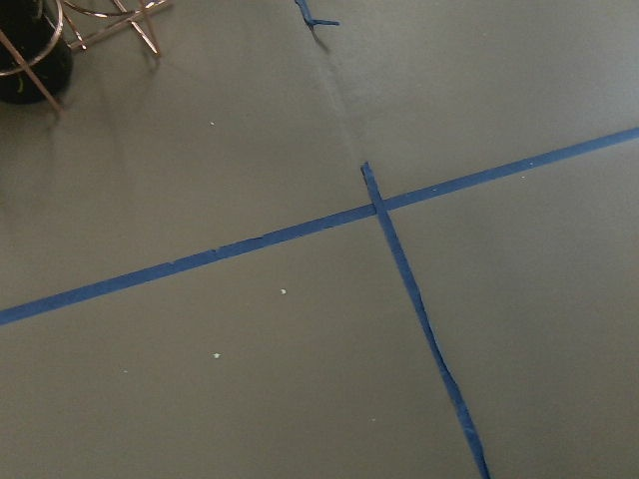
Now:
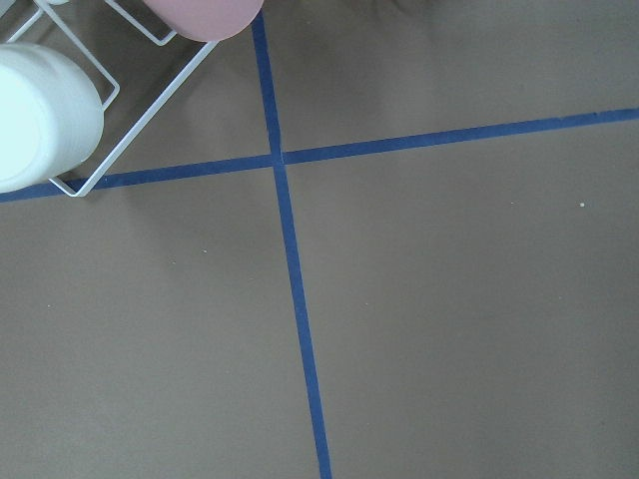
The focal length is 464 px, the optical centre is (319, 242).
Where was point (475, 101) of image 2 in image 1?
[63, 263]
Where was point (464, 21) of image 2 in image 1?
[42, 183]
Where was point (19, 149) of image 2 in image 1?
out of view
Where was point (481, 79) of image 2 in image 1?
[68, 238]
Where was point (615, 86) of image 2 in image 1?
[230, 219]
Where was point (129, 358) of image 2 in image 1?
out of view
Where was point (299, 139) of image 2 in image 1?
out of view
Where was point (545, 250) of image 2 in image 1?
[178, 422]
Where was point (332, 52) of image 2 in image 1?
out of view
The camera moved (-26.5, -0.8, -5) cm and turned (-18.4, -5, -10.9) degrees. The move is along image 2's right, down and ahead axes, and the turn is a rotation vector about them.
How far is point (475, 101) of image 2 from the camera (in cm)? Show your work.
Match in image 1: (63, 263)
Lens distortion: small
With the camera's turn undone = (63, 263) rotated by (18.4, 5, 10.9) degrees = (116, 67)
Parallax in x = 116 − 475 = -359 px
Pixels from centre = 116 − 319 = -203 px
Depth = (focal length × move right − pixels from centre × move ahead) / parallax = (464 × (-26.5) − (-203) × (-5)) / (-359) = (-12296 − 1015) / (-359) = -13311 / (-359) = 37.1 cm
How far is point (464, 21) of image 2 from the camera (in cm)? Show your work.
Match in image 1: (42, 183)
Lens distortion: small
With the camera's turn undone = (42, 183) rotated by (18.4, 5, 10.9) degrees = (98, -27)
Parallax in x = 98 − 464 = -366 px
Pixels from centre = 98 − 319 = -221 px
Depth = (focal length × move right − pixels from centre × move ahead) / parallax = (464 × (-26.5) − (-221) × (-5)) / (-366) = (-12296 − 1105) / (-366) = -13401 / (-366) = 36.6 cm
